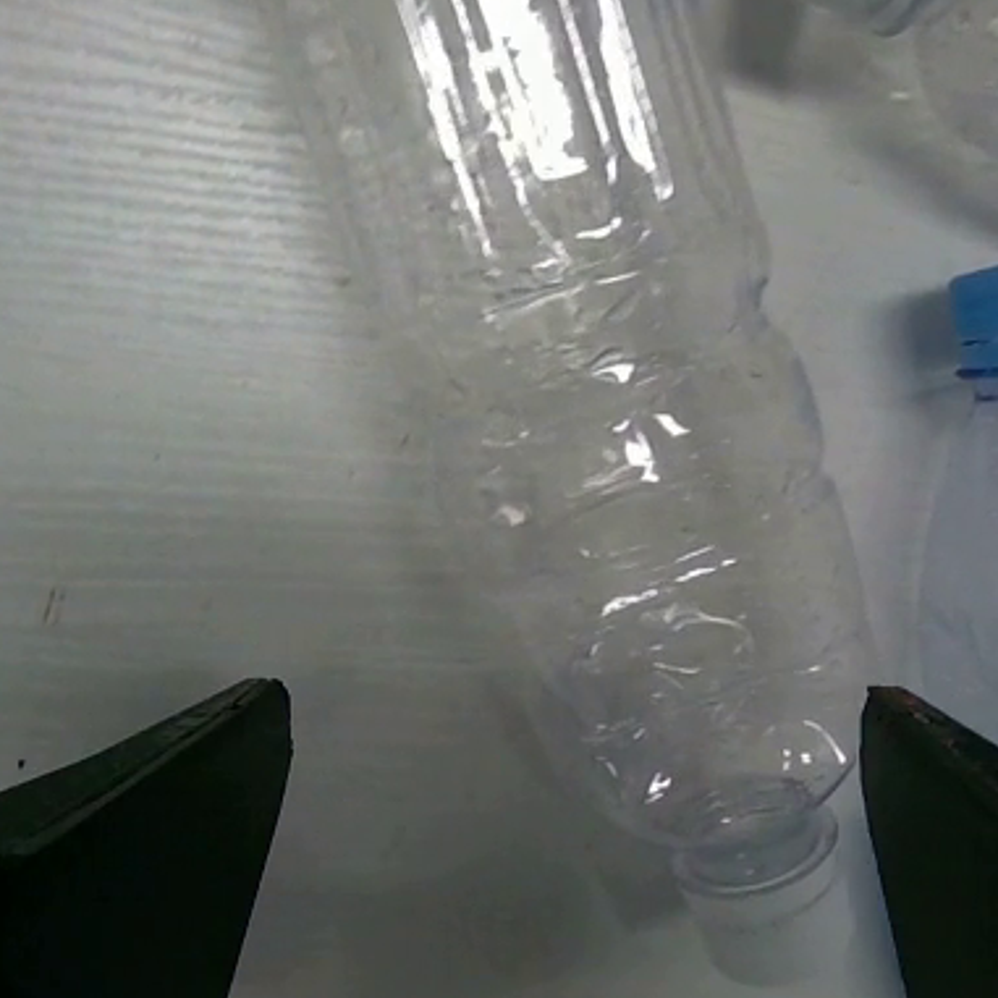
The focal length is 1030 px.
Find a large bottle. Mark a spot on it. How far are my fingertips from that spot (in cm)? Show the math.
Where the fingertips would meet: pixel (569, 707), depth: about 14.9 cm
Large bottle: pixel (517, 124), depth: about 18.9 cm
Ahead = object depth - fingertip depth = 18.9 - 14.9 = 4.0 cm
Right of the fingertips: about -1.1 cm
Down from the fingertips: about -10.3 cm
Total distance = sqrt(ahead^2 + right^2 + down^2) = sqrt(4.0^2 + (-1.1)^2 + (-10.3)^2) = 11.1 cm
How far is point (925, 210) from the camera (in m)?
0.216
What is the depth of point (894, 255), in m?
0.216
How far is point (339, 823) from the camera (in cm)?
20.6
